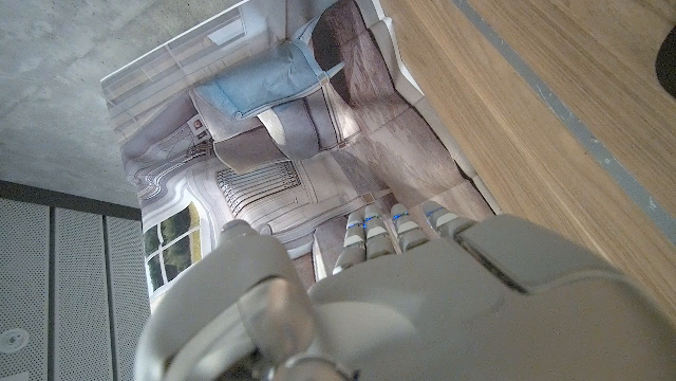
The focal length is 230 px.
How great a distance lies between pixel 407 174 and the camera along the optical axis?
0.56 meters

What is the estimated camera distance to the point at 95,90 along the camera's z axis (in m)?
0.82

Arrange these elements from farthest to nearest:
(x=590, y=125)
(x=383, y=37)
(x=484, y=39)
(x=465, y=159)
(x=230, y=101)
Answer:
(x=230, y=101)
(x=383, y=37)
(x=465, y=159)
(x=484, y=39)
(x=590, y=125)

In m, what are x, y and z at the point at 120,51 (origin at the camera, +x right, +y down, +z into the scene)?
(-0.703, -0.446, 0.754)

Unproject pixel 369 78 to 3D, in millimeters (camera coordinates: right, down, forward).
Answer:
(82, -308, 637)

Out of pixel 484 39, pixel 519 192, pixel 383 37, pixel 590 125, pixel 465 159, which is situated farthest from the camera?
pixel 383 37

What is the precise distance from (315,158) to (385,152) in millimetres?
182

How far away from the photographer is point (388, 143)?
603 millimetres

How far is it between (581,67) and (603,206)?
0.15 metres

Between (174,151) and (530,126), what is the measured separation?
0.86m

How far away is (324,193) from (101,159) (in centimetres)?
116.4

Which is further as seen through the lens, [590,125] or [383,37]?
[383,37]

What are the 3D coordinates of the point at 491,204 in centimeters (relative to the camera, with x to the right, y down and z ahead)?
(32.8, 0.5, 50.3)

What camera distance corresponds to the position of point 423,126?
590mm

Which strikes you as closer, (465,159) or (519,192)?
(519,192)

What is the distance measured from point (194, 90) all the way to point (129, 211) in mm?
1067

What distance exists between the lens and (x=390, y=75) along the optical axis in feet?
2.09

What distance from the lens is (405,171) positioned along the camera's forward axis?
1.839 ft

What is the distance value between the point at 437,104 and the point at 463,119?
95 millimetres

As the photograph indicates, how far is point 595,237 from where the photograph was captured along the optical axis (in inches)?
12.18

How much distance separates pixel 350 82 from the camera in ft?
2.10

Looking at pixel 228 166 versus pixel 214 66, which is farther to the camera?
pixel 214 66

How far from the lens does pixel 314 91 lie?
2.143ft
